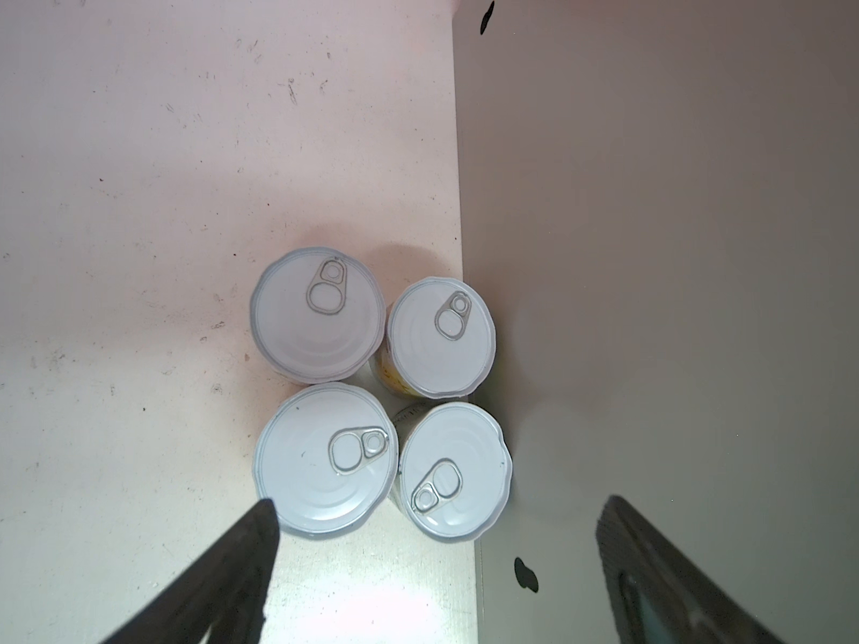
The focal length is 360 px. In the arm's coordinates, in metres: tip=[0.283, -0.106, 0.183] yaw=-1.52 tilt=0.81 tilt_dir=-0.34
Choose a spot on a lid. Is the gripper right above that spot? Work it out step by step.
Lid: pixel (328, 441)
Spot straight below the gripper: (355, 473)
Gap right in the image ≈ -0.015 m
Gap up in the image ≈ 0.016 m
Image right, in the arm's axes = (cos(yaw), sin(yaw)) = (cos(-1.52), sin(-1.52)) = (0.051, -0.999)
Image up, in the arm's axes = (-sin(yaw), cos(yaw)) = (0.999, 0.051)
Move = gap right × image right + gap up × image up = -0.015 × (0.051, -0.999) + 0.016 × (0.999, 0.051) = (0.015, 0.016) m
Goal = tip + move = (0.283, -0.106) + (0.015, 0.016) = (0.298, -0.090) m
Length of the move = √(0.015² + 0.016²) = 0.022 m
Lined up (within 0.02 m)? 0.022 ≥ 0.02, so no
